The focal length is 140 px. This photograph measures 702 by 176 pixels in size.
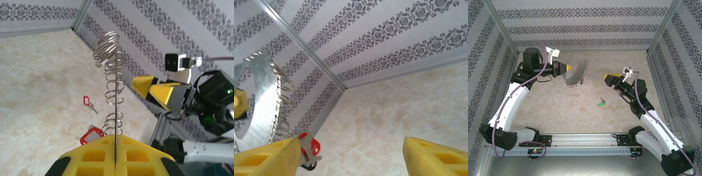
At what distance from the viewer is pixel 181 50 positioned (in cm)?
67.2

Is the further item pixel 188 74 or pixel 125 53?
pixel 125 53

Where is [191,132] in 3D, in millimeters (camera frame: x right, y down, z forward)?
(439, 243, 810)

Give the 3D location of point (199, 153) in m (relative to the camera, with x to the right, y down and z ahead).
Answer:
(0.280, 0.212, 0.468)

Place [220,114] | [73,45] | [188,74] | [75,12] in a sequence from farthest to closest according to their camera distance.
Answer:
[75,12] > [73,45] > [220,114] > [188,74]

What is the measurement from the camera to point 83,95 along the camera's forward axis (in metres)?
0.59

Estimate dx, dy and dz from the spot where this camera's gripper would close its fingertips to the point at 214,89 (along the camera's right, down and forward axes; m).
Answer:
(0.216, -0.033, 0.214)

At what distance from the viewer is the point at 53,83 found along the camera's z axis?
1.759 ft

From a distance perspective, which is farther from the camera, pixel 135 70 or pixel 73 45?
pixel 135 70

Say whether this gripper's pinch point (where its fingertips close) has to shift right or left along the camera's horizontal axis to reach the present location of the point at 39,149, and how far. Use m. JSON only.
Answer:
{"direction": "left", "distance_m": 0.206}

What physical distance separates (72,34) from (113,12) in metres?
0.25

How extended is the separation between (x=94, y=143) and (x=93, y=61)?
0.71 meters

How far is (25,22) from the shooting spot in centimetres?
59.7

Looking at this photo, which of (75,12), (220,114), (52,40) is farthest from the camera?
(75,12)

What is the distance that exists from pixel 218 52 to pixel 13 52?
2.659 feet

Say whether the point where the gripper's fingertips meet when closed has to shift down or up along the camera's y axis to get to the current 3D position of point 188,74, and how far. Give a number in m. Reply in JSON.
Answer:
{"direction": "up", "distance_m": 0.067}

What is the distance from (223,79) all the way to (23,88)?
54.7 centimetres

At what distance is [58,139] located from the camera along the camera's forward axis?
17.02 inches

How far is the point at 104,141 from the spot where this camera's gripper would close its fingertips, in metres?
0.01

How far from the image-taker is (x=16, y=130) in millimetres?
384

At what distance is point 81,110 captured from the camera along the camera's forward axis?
540mm

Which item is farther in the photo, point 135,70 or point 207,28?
point 135,70

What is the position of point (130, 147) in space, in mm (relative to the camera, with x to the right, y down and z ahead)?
(8, 30, 73)

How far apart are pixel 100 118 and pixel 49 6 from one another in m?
0.54

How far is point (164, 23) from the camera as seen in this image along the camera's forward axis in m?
0.66

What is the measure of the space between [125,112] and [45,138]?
1.211ft

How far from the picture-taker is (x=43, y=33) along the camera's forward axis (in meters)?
0.66
